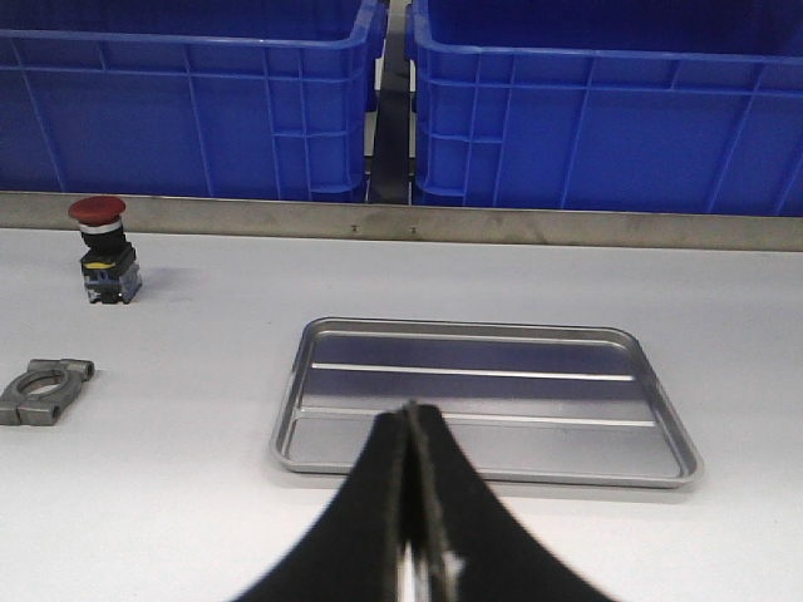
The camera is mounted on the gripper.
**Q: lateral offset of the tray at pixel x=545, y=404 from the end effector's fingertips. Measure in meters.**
0.088 m to the right or so.

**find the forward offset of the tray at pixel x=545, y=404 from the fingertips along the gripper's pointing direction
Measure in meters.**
Approx. 0.242 m.

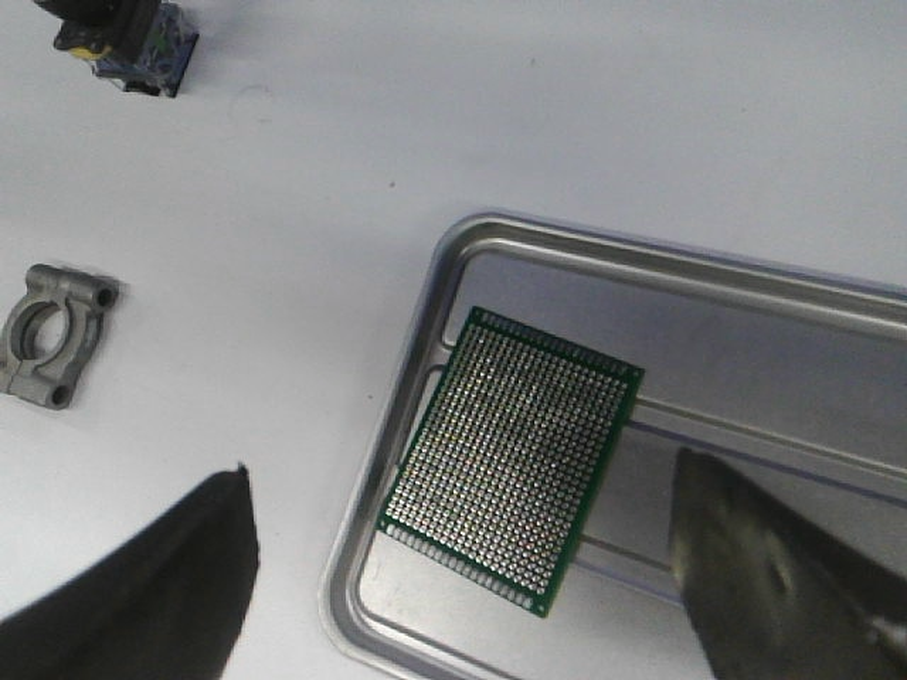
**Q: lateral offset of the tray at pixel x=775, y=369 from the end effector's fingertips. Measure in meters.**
0.094 m to the right or so.

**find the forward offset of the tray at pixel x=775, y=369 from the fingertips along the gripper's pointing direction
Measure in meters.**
Approx. 0.095 m.

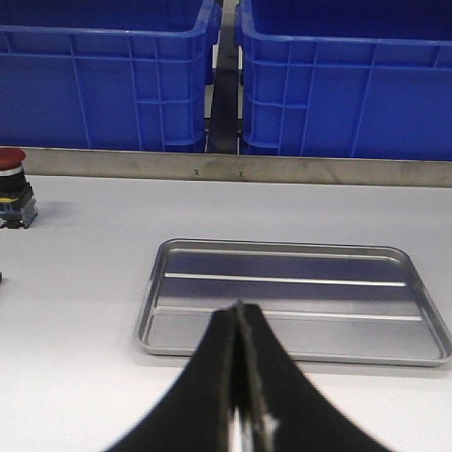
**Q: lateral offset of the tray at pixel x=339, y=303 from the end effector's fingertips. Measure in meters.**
0.088 m to the right or so.

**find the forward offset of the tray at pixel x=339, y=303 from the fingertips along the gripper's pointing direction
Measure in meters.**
Approx. 0.243 m.

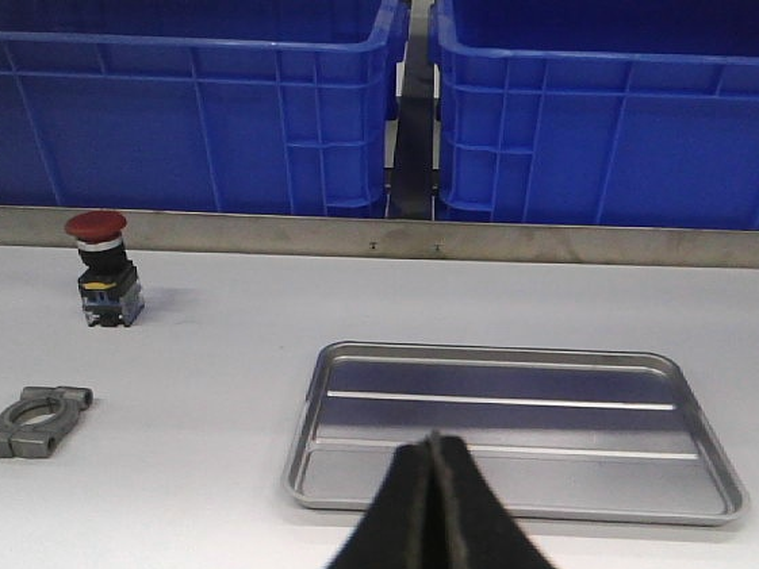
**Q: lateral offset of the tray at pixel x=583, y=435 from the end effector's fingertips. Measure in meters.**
0.091 m to the right or so.

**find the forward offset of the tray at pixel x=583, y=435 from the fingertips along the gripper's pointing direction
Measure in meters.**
Approx. 0.242 m.

